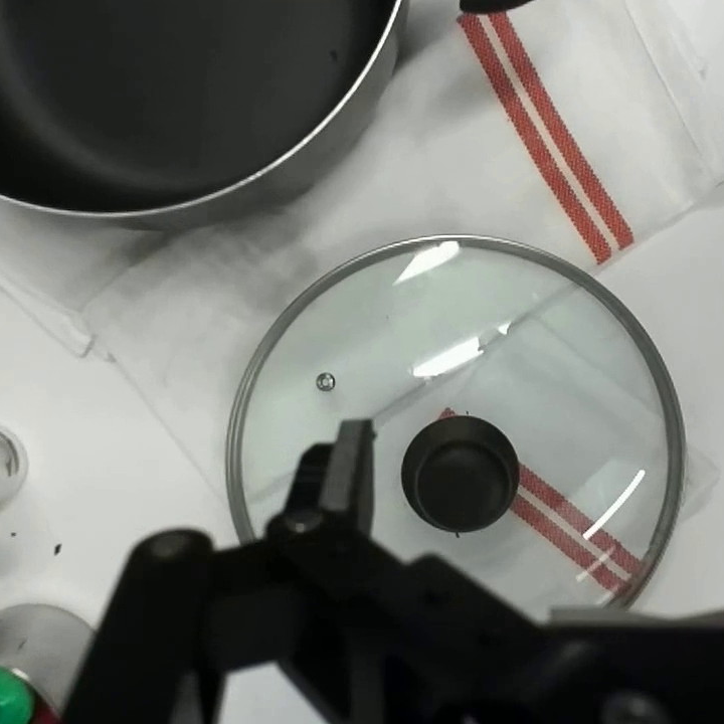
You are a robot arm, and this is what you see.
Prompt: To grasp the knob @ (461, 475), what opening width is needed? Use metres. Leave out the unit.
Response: 0.060

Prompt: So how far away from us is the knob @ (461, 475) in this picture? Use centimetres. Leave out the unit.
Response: 36.7

